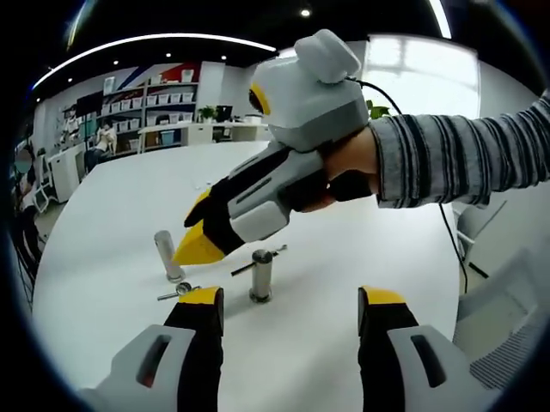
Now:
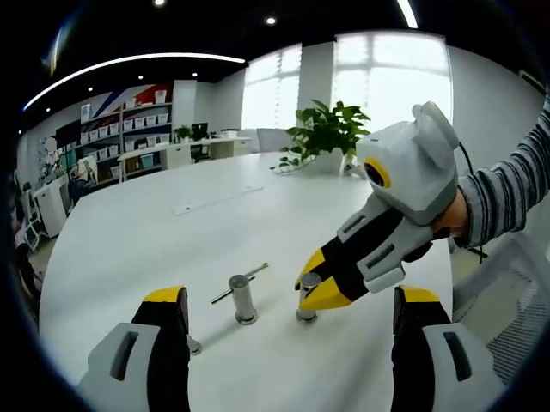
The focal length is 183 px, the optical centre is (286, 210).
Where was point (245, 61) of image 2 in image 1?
[276, 49]
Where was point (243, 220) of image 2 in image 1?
hidden
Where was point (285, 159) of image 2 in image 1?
hidden
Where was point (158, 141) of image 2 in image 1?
[181, 118]
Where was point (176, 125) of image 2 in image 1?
[200, 105]
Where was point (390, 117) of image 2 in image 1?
hidden
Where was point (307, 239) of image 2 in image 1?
[327, 228]
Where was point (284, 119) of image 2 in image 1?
hidden
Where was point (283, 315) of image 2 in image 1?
[298, 299]
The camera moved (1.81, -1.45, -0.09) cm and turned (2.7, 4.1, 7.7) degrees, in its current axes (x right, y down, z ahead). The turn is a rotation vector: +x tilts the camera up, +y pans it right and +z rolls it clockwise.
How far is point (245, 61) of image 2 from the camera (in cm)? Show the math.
In image 1: (276, 49)
Lens distortion: too large to triangulate
Depth ≈ 321.8 cm
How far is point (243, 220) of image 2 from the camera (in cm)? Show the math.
In image 1: hidden, so can't triangulate
Depth ≈ 40.0 cm
